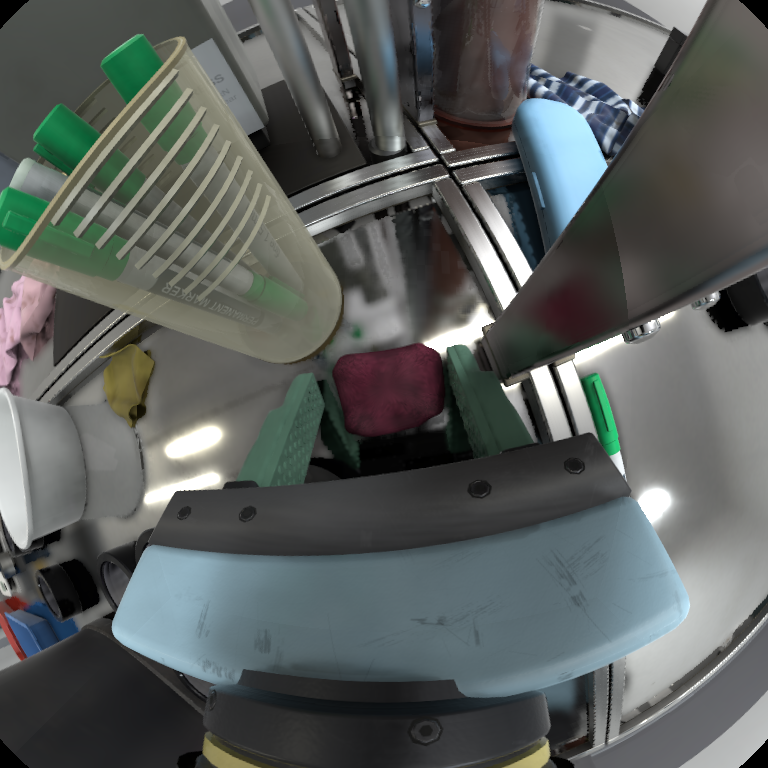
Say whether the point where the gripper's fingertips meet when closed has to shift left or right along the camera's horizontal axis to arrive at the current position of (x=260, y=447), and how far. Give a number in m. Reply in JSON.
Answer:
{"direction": "left", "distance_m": 0.043}

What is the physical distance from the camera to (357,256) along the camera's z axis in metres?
0.167

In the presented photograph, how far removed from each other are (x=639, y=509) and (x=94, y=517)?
34.7 centimetres

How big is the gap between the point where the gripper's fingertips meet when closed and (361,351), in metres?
0.019

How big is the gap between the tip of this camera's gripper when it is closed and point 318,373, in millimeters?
35

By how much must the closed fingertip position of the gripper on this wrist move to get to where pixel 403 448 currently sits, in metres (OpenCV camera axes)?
(0.011, 0.035, 0.002)

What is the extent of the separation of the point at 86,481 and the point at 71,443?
0.121 feet

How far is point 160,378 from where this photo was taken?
177 mm

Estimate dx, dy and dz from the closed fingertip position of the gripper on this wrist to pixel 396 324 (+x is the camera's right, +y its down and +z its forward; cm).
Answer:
(0.7, -2.7, 0.8)

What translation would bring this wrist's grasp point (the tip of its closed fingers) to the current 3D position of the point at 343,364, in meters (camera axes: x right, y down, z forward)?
(-0.018, -0.006, -0.004)

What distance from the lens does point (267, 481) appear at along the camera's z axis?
9.0cm

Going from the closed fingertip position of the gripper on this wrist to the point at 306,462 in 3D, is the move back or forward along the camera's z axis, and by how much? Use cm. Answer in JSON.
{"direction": "back", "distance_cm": 3.1}

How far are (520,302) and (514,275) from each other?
6.7 centimetres

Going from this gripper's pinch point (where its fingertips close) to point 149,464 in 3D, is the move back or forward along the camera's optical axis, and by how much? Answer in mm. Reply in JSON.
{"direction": "forward", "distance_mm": 20}

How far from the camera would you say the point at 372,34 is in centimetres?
7.4

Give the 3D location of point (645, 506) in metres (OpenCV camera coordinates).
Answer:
(0.157, 0.074, 0.133)

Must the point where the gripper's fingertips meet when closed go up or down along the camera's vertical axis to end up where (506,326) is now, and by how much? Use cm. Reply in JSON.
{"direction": "up", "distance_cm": 1.8}

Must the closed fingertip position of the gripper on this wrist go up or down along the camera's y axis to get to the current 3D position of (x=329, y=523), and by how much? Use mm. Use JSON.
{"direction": "down", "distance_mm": 31}

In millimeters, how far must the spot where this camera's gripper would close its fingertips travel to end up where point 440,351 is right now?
32

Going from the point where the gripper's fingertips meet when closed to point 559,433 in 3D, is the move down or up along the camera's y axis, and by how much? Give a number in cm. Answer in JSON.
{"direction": "down", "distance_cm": 2.7}
